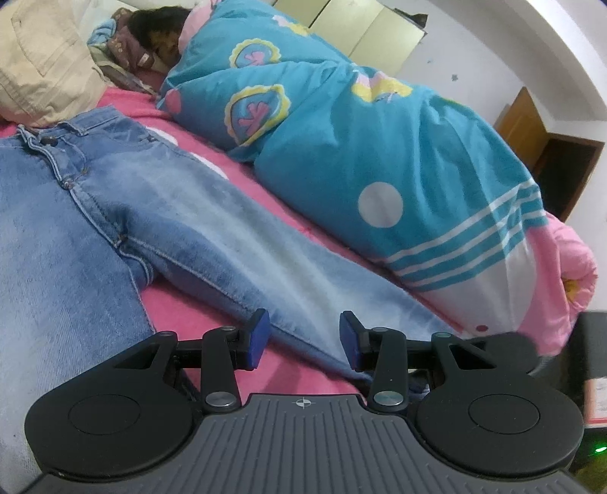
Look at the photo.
Depth reading at the teal patterned quilt @ x=360, y=133? A rough figure will do. Answer in a sentence. It's about 14 in away.
Find the depth of the spot at x=150, y=78. A rough figure will do. Tell me briefly. About 23 in from the camera.
Quick one: depth of the pink bed sheet @ x=213, y=315? A rough figure will do. Answer in a sentence. Its depth is about 7 in.
Estimate the distance that separates the teal patterned quilt @ x=360, y=133 and the spot at x=368, y=380. A rough figure will do. Answer in a sentence. I get 12 in.
How far is the spot at x=478, y=181 from me, looking through this camera? A rough figure will do. Tell me briefly. Depth: 12 in.
